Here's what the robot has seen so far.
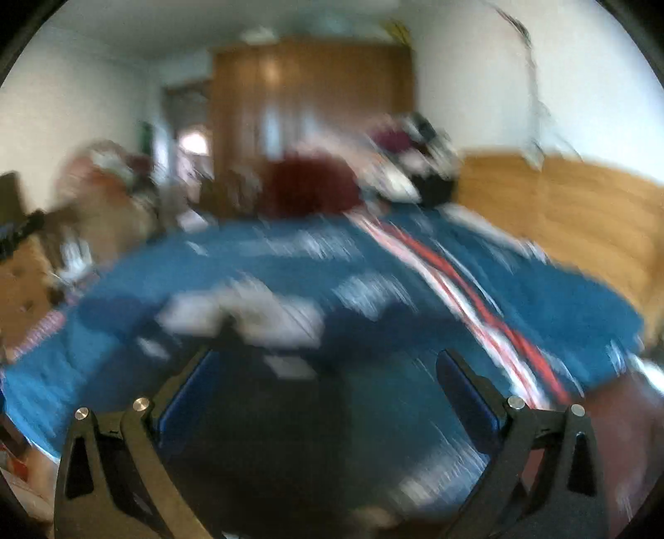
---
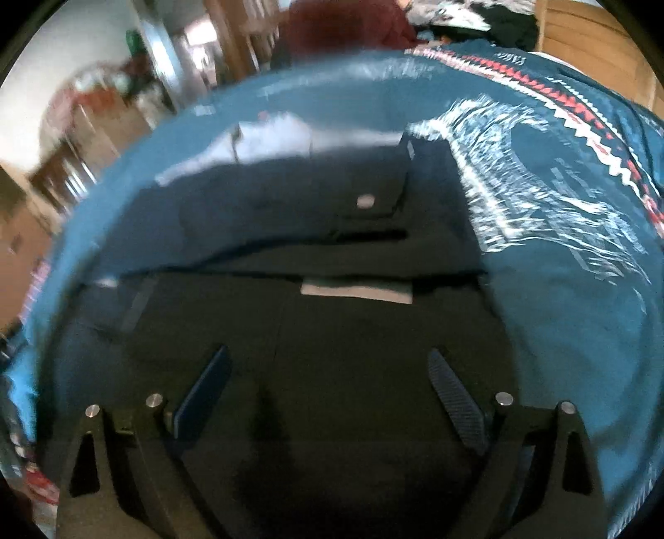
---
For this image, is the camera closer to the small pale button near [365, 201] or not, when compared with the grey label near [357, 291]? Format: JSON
{"result": false}

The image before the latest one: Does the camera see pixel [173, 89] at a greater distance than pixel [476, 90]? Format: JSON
{"result": true}

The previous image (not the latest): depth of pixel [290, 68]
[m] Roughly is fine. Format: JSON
{"result_m": 1.8}

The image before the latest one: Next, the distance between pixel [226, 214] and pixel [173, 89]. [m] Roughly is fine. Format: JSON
{"result_m": 1.9}

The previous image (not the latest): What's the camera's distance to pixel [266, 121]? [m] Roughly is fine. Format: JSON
{"result_m": 1.9}

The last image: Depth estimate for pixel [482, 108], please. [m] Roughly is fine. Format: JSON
{"result_m": 0.3}

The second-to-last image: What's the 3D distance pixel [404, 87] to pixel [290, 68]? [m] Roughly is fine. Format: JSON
{"result_m": 1.1}

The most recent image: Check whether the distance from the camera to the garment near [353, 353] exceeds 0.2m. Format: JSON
{"result": false}

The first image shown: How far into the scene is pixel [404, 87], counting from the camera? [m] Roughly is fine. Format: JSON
{"result_m": 2.0}

